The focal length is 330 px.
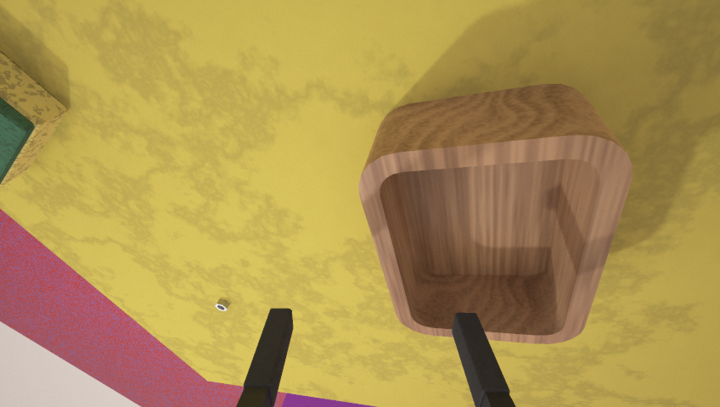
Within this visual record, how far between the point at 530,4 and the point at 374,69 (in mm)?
53

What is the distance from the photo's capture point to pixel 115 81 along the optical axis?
0.500ft

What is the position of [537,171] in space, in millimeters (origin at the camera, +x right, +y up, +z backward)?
(72, 13, -132)

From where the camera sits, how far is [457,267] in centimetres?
18.0

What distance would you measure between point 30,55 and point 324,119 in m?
0.144

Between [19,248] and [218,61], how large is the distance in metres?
2.832

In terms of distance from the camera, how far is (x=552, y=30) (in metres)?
0.103

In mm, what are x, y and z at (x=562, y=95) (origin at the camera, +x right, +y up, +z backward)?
(65, 35, -105)

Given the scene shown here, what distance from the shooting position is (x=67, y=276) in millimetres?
2159

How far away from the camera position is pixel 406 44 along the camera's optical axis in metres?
0.115

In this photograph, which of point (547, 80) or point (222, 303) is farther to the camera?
point (222, 303)

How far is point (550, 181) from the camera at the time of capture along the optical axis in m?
0.134

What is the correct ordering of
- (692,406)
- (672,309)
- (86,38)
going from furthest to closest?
(692,406) > (672,309) > (86,38)

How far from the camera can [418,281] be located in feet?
0.586

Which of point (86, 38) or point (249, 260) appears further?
point (249, 260)

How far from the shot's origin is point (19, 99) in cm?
15.3

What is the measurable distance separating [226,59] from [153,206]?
0.409ft
